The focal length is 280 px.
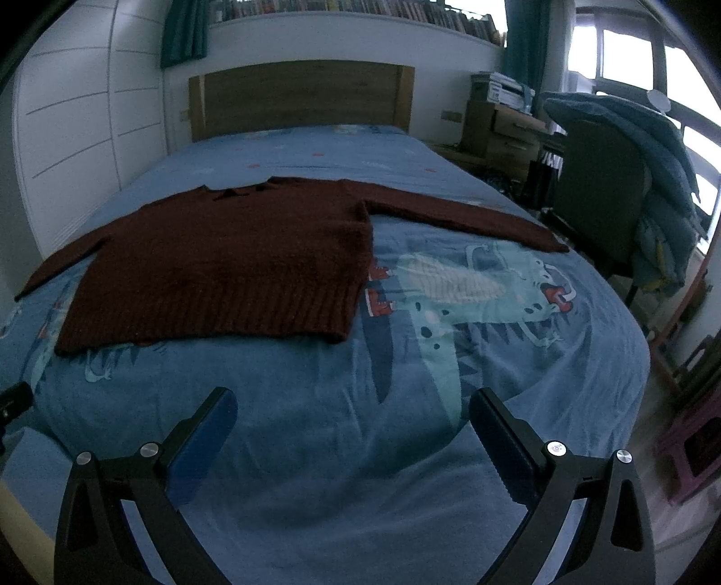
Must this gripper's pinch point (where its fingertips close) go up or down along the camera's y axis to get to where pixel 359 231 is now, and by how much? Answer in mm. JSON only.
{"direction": "up", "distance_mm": 136}

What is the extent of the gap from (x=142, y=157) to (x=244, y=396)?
6.238 feet

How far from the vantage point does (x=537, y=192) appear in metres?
1.46

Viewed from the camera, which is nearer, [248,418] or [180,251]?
[248,418]

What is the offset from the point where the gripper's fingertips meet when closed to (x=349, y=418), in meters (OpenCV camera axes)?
(-0.005, 0.048, 0.071)

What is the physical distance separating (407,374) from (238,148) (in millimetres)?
1226

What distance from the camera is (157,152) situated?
135.0 cm

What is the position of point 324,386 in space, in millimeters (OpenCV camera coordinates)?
(-24, 64, 218)

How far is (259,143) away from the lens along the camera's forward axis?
3.531 ft

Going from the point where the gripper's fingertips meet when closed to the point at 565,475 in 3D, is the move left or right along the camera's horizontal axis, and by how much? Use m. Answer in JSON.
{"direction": "right", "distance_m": 0.057}

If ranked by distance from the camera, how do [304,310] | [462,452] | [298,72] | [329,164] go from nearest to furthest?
1. [462,452]
2. [304,310]
3. [329,164]
4. [298,72]

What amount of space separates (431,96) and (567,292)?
1.99 meters

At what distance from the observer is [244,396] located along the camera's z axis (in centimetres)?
20.4

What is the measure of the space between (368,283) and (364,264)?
0.076 ft

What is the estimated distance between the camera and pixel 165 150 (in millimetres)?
1438

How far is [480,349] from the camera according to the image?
0.25 meters

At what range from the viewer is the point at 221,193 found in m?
0.50

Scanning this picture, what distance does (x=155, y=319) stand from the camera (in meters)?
0.24

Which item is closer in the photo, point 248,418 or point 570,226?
point 248,418

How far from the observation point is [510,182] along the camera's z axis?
1.56m

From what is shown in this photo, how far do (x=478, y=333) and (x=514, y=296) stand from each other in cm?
10.1

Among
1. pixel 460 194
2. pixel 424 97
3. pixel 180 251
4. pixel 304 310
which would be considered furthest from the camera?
pixel 424 97

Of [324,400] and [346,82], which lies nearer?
[324,400]

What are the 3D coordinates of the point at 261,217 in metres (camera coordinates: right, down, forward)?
(-0.146, -0.142, 0.402)

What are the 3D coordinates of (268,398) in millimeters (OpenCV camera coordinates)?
(-68, 72, 205)

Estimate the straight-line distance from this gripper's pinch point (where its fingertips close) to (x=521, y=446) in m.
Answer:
0.08

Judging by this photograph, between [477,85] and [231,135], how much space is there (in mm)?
1809
